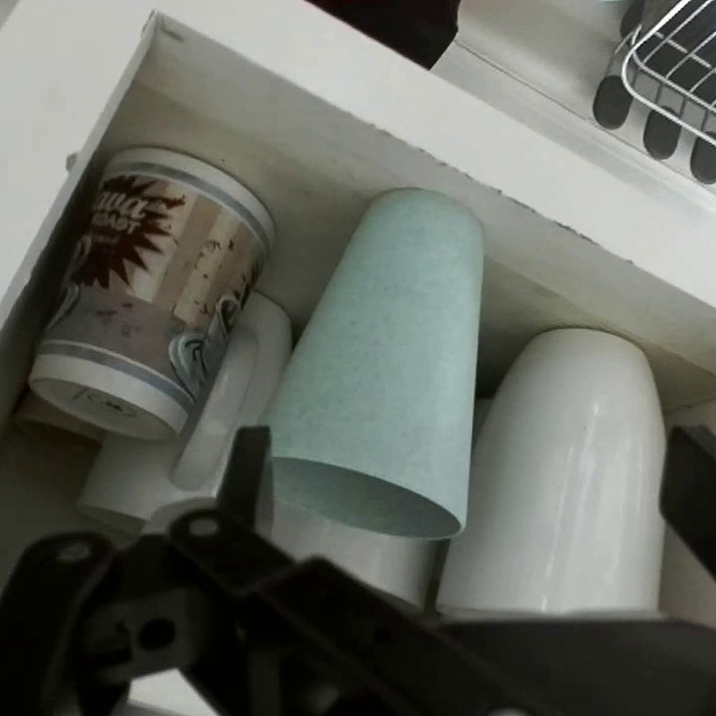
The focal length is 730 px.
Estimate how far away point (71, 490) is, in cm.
48.0
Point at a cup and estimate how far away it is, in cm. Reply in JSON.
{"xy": [385, 369], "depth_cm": 25.7}
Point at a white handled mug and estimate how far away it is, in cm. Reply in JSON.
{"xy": [231, 407], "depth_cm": 35.4}
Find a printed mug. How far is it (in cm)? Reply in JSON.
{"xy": [157, 289], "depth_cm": 30.8}
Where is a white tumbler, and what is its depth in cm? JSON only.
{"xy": [566, 467], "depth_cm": 33.2}
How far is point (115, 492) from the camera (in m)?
0.367
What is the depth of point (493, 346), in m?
0.407
